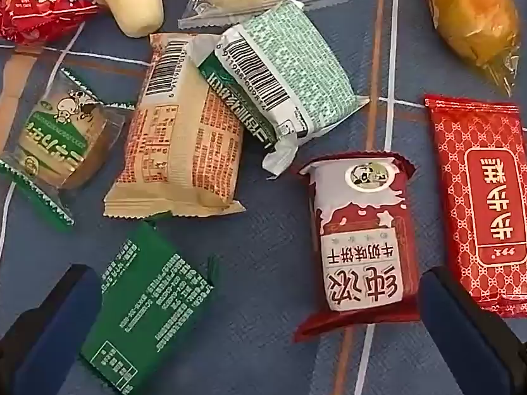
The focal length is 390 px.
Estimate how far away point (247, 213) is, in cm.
18.3
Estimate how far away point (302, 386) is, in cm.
15.1
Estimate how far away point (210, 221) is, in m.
0.183
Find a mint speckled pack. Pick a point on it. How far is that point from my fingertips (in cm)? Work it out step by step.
Where the fingertips would meet: at (255, 260), depth ≈ 13.1 cm
Mint speckled pack: at (274, 68), depth ≈ 16.3 cm
Forward = object depth − fingertip depth = 16.3 − 13.1 = 3.2 cm
Right of the fingertips ≈ 0.8 cm
Down from the fingertips ≈ -7.3 cm
Total distance = √(forward² + right² + down²) = √(3.2² + 0.8² + (-7.3)²) = 8.0 cm
